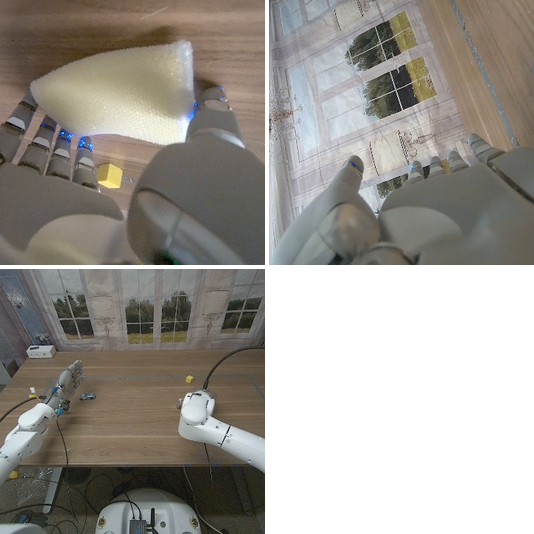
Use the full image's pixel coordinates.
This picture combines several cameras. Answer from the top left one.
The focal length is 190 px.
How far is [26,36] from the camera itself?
11.8 centimetres

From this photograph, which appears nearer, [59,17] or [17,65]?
[59,17]

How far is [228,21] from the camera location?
10.8 centimetres

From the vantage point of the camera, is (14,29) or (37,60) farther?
(37,60)

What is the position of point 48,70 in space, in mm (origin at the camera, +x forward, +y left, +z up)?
(143, 66, 46)

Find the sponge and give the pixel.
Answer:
(116, 97)

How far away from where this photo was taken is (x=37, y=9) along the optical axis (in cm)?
10.3

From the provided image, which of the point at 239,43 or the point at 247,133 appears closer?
the point at 239,43

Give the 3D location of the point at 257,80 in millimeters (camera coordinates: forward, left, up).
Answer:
(138, -70, 28)

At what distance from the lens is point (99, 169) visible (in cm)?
29.2

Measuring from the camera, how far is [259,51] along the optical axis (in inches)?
4.76

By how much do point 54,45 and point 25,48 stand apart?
2.5cm

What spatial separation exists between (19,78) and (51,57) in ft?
0.153

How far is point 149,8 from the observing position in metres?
0.103

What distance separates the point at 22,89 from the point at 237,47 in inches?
6.40

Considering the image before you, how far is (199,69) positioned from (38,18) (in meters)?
0.102

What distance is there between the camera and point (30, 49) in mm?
126

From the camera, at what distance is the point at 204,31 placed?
113 mm
